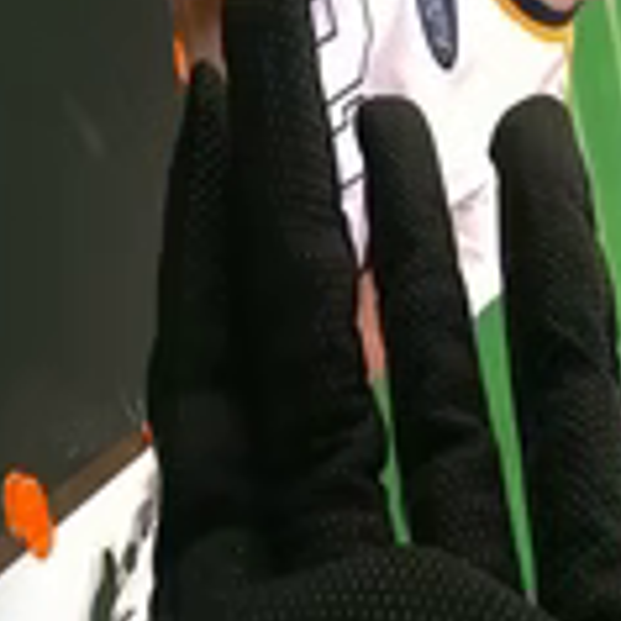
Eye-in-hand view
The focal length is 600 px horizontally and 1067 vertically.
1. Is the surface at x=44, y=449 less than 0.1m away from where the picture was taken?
no
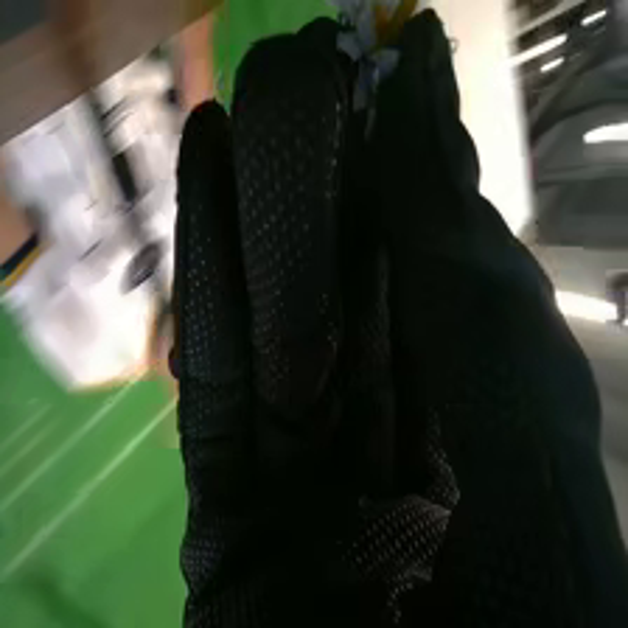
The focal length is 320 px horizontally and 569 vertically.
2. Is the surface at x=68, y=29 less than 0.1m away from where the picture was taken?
no
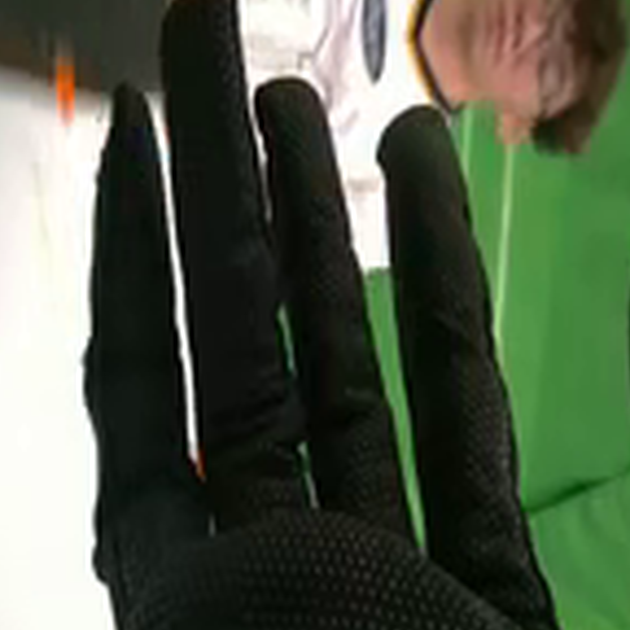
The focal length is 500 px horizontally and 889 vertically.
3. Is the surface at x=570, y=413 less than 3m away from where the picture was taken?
yes
